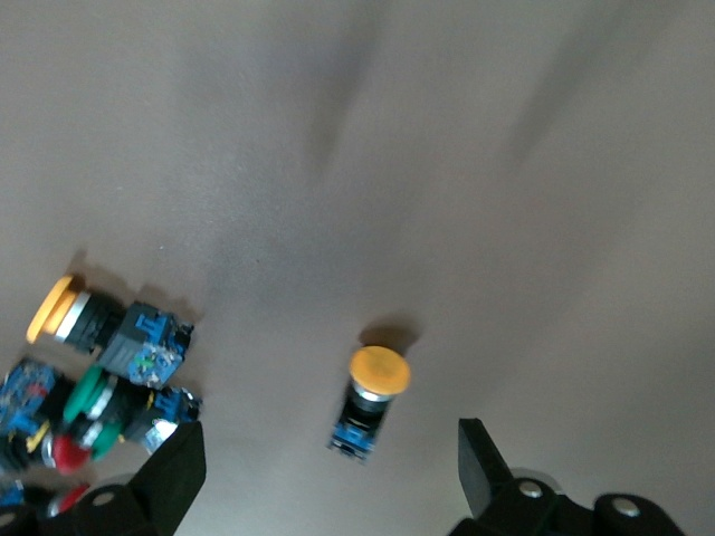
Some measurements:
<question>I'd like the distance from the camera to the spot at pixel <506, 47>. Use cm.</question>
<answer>About 18.2cm.</answer>
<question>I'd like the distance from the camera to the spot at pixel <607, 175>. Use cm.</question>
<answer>About 21.9cm.</answer>
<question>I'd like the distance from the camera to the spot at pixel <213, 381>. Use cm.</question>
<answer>About 30.3cm.</answer>
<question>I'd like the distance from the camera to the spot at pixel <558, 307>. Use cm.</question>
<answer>About 27.0cm.</answer>
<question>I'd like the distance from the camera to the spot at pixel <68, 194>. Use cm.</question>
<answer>About 21.7cm.</answer>
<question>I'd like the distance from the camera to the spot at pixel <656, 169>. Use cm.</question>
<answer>About 21.7cm.</answer>
